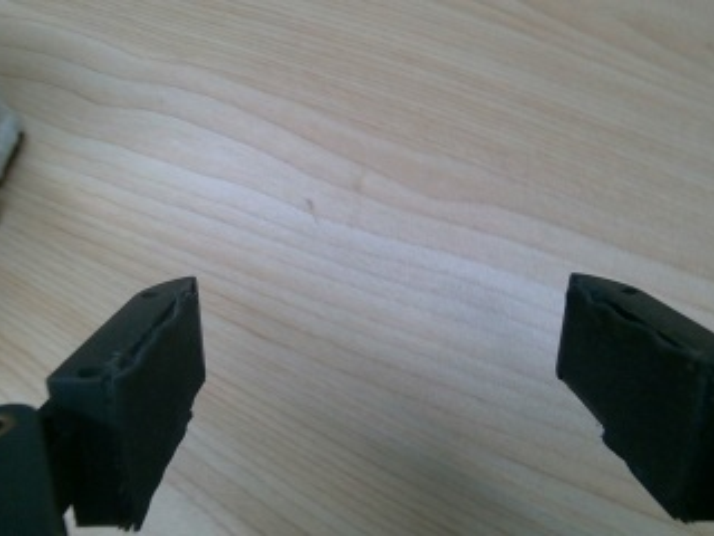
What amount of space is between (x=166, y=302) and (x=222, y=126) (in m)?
0.116

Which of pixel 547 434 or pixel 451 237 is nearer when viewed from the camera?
pixel 547 434

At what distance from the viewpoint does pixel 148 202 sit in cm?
16.8

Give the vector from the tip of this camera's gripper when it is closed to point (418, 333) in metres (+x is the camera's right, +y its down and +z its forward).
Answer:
(0.014, 0.014, 0.037)

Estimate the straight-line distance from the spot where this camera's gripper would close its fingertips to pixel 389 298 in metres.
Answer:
0.042

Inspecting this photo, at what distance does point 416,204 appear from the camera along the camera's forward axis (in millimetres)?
168

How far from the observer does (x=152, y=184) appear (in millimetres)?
171

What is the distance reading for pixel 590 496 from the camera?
132 millimetres

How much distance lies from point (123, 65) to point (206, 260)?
0.099 meters

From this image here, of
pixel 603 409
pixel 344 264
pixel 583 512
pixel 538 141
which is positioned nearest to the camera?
pixel 603 409

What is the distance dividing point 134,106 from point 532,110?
0.153m

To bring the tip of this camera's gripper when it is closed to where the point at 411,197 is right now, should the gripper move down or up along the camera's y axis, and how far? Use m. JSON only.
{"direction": "up", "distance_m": 0.031}

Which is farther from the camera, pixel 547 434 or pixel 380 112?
pixel 380 112

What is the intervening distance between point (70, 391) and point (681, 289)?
17.0 cm

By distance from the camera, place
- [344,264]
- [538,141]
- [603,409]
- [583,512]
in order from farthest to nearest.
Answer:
[538,141], [344,264], [583,512], [603,409]

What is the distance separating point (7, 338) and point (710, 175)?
0.793ft

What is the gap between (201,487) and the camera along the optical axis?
131mm

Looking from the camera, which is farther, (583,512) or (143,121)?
(143,121)

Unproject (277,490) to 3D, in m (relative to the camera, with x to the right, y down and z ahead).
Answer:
(-0.022, 0.061, 0.131)

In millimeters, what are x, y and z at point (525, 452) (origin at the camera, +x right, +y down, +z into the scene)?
(47, 51, 136)

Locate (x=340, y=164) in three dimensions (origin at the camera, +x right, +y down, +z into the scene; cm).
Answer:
(-0.6, -3.7, 17.5)

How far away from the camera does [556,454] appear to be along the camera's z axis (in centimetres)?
13.6

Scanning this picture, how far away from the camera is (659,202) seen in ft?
0.556

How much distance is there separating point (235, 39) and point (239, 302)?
11.8 centimetres

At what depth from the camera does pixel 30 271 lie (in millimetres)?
156

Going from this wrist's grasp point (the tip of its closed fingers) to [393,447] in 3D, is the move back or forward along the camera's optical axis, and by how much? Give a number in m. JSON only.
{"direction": "forward", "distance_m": 0.024}

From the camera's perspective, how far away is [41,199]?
0.167m
